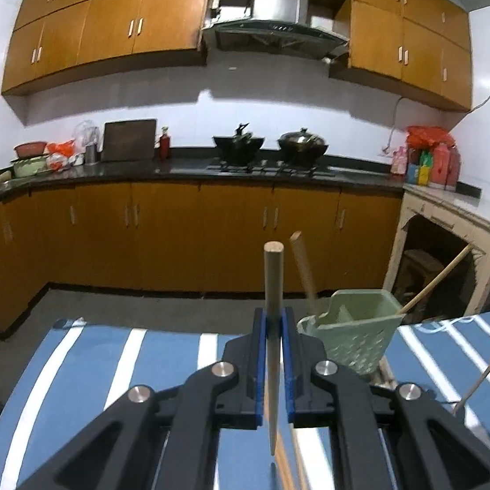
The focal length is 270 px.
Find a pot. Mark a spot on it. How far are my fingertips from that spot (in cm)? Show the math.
Where the fingertips would meet: at (273, 320), depth: about 13.1 cm
Pot: at (302, 148), depth: about 155.2 cm
Forward = object depth - fingertip depth = 155.2 - 13.1 = 142.1 cm
Right of the fingertips: about 17.3 cm
Down from the fingertips: about -64.7 cm
Straight-line distance = sqrt(forward^2 + right^2 + down^2) = sqrt(142.1^2 + 17.3^2 + (-64.7)^2) = 157.1 cm
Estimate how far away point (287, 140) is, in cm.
156.4
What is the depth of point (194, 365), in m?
0.394
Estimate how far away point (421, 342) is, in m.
0.481
